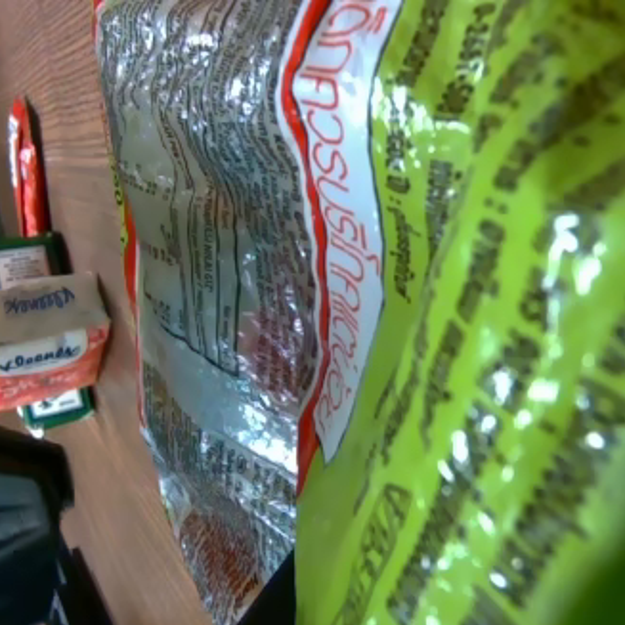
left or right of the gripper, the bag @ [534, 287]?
right
